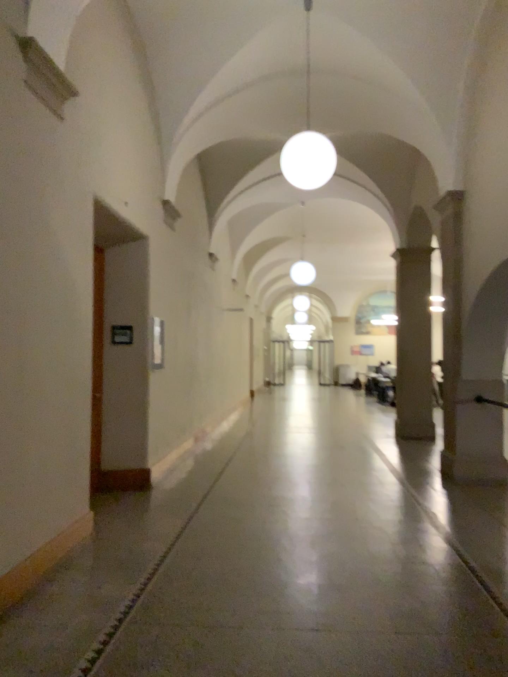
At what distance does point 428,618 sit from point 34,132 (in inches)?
142

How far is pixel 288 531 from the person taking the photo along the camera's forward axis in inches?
172

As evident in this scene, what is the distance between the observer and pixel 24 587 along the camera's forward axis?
318cm

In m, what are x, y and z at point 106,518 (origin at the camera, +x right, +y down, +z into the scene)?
(-1.22, 1.55, 4.70)

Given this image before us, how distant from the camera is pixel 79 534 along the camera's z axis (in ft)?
13.4

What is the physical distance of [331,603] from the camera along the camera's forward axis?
317 cm

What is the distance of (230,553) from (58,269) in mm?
2274

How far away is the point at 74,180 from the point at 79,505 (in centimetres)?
238

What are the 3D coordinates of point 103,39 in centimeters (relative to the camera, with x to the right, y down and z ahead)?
(-130, -254, 495)

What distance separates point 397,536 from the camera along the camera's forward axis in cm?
428

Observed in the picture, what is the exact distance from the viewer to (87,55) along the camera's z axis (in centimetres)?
453

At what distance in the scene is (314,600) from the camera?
3.21 m

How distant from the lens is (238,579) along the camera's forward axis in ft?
11.5

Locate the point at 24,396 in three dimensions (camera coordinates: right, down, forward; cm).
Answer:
(-137, 39, 339)

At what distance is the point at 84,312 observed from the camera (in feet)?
14.5

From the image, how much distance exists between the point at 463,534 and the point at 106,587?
2.67m
